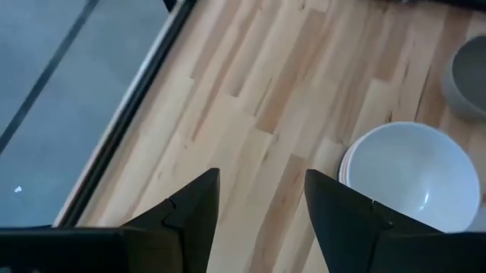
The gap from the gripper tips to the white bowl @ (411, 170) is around 34.4 cm.
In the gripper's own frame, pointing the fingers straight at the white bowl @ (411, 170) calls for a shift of 23.4 cm to the right and 11.1 cm down.
